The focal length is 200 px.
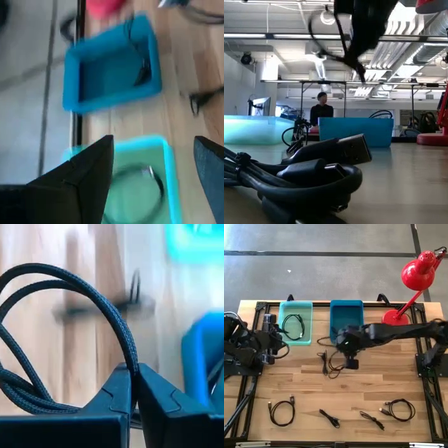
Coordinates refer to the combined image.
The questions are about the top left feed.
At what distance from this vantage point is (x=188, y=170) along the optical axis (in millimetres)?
367

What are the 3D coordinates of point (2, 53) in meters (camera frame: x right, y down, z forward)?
(-1.660, -0.898, 3.295)

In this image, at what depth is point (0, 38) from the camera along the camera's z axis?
3484 millimetres

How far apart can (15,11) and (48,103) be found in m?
2.104

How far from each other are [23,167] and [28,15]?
7.333 feet

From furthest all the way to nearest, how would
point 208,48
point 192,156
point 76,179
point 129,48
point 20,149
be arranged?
point 20,149
point 129,48
point 208,48
point 192,156
point 76,179

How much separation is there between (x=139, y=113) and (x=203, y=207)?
23.3cm

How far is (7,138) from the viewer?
2.545m

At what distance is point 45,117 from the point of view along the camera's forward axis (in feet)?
7.250

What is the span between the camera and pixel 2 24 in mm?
3488

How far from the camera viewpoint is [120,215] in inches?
16.68

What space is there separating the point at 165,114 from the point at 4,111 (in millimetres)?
2768

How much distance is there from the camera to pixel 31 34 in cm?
294.8

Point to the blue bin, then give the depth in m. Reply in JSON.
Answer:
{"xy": [111, 68], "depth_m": 0.556}

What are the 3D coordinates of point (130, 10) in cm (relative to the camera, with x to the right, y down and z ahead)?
(5.4, -29.3, 57.8)

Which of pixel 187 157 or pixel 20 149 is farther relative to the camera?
pixel 20 149

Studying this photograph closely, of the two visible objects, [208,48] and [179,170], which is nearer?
[179,170]

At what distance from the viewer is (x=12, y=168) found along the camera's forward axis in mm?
2315
